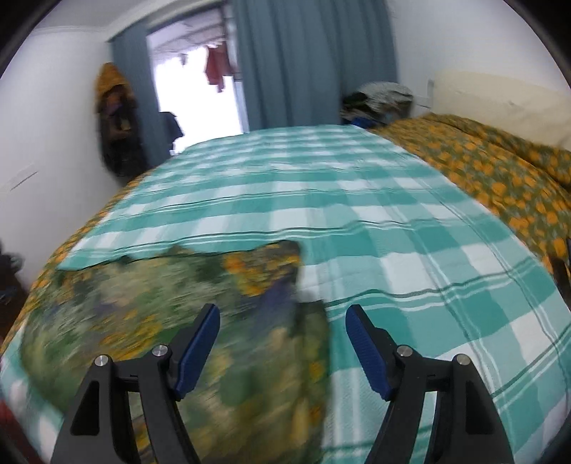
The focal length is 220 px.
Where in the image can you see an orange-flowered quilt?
(500,171)

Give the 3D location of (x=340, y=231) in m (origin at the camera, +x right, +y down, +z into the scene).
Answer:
(0.103, -0.028, 0.386)

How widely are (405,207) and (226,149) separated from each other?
0.953m

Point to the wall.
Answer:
[59,119]

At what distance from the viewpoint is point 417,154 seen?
716 millimetres

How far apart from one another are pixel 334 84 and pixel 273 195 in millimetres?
1975

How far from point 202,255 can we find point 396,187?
19.48 inches

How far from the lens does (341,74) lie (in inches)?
67.67

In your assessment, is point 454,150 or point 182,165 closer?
point 454,150

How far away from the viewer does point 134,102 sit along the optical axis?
1603 mm

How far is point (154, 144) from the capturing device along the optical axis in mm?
2126

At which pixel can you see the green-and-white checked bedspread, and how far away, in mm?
[410,221], 384 mm

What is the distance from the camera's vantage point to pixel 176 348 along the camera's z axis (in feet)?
0.238

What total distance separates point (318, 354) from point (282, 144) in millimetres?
986

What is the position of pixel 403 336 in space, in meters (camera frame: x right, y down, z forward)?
(0.132, 0.099, 0.203)

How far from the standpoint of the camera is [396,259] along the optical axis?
0.307 m

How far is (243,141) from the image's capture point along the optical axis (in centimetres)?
114.8

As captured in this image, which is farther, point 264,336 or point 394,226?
point 394,226

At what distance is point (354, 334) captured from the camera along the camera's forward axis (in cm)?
9.7

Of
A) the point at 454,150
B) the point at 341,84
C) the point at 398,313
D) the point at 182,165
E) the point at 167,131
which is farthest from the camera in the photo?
the point at 167,131
